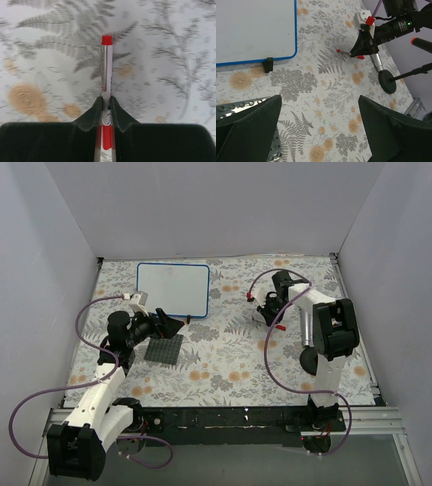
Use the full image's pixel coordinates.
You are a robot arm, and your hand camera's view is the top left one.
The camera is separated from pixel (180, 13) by eleven centimetres.
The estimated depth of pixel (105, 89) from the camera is thirteen centimetres.
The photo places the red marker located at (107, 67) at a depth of twelve centimetres.
